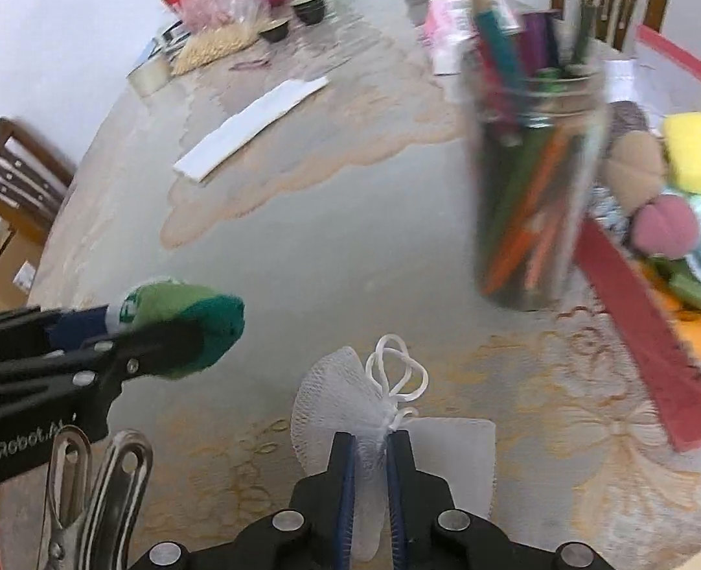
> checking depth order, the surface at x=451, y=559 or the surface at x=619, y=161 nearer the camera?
The surface at x=451, y=559.
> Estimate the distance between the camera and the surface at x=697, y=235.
Roughly 16 centimeters.
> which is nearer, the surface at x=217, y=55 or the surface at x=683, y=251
The surface at x=683, y=251.
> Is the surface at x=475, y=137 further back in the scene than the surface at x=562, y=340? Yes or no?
No.
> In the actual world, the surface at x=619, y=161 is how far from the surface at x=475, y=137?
Roughly 12 centimeters.
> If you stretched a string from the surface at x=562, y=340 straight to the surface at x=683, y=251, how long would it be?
Roughly 9 centimeters.
